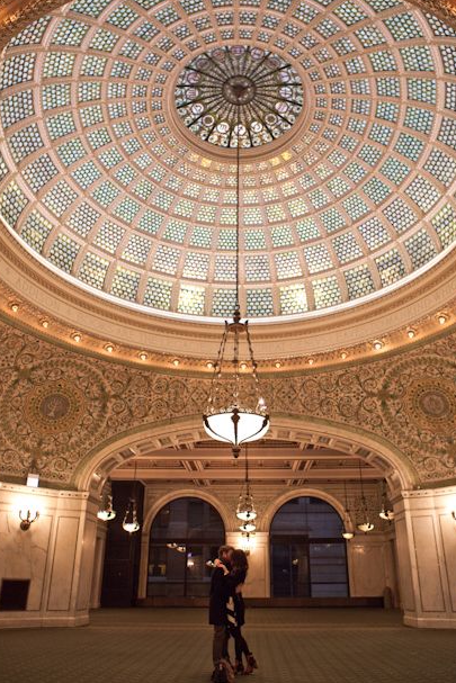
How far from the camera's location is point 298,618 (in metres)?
14.8

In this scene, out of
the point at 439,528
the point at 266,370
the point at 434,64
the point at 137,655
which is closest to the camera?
the point at 137,655

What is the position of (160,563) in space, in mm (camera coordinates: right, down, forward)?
(-2679, 8809, 21352)

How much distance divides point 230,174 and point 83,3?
15.9ft

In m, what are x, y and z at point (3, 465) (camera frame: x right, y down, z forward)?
(-4.77, 2.64, 11.50)

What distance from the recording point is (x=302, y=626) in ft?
40.5

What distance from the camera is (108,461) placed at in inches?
522

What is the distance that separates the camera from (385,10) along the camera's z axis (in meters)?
9.19

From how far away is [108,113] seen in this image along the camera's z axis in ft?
37.4

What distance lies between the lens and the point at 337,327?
1338cm

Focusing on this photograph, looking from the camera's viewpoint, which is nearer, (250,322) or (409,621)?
(409,621)

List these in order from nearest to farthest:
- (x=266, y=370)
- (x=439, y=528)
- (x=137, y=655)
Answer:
(x=137, y=655) < (x=439, y=528) < (x=266, y=370)

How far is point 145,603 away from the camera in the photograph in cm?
2051

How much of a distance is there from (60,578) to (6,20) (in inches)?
428

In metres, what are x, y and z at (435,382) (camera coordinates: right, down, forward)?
(4.65, 0.91, 11.95)

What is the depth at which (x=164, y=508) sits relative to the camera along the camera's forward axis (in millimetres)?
21993

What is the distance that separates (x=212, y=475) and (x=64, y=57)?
48.3ft

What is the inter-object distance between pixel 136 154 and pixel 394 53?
5.82 m

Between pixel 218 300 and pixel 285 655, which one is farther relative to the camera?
pixel 218 300

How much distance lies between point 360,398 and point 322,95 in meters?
6.87

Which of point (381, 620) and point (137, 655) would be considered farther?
point (381, 620)

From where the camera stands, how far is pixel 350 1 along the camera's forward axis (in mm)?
9307

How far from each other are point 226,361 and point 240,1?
7.77 metres
